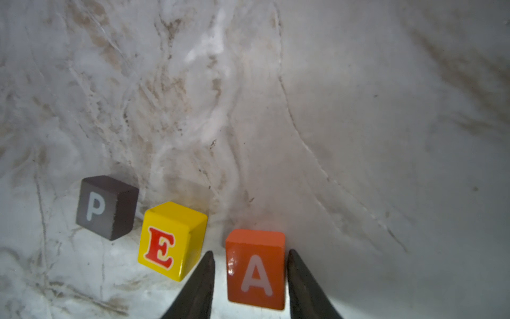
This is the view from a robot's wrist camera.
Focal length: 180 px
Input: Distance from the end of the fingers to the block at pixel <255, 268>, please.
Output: 0.9 cm.
